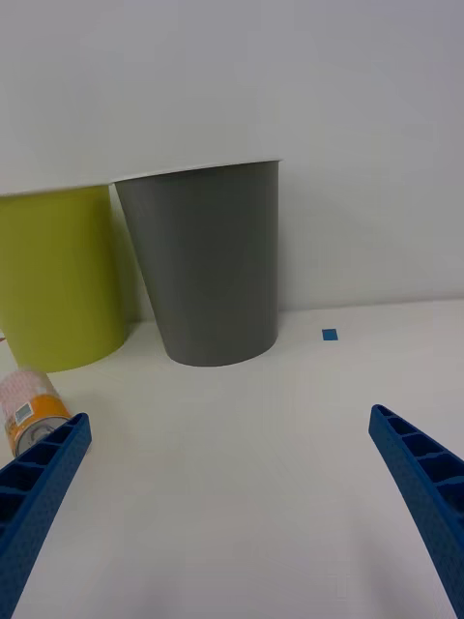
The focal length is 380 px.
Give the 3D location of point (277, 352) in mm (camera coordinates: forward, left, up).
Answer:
(480, -60, -53)

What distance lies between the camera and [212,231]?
39.7cm

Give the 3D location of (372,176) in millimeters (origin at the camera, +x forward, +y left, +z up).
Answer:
(530, -200, 188)

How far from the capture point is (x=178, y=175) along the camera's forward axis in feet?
1.210

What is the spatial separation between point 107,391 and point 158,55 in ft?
1.442

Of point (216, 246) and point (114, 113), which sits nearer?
point (216, 246)

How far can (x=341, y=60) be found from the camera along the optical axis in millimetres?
480

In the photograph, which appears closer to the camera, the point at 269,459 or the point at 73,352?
the point at 269,459

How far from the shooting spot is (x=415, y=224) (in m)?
0.551

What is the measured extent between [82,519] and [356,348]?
34.1 cm

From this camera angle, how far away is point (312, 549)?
0.224 metres

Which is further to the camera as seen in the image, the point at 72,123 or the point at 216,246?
the point at 72,123

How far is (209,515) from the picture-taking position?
25.7 cm

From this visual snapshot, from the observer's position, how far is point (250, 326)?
0.457 metres

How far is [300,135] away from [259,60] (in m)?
0.107

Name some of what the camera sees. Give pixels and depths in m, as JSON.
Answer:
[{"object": "can", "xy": [26, 407], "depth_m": 0.323}, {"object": "gray bin", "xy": [207, 266], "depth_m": 0.414}, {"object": "light green bin", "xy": [60, 279], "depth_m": 0.464}]

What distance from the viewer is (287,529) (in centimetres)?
24.0

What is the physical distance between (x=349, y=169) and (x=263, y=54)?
188mm
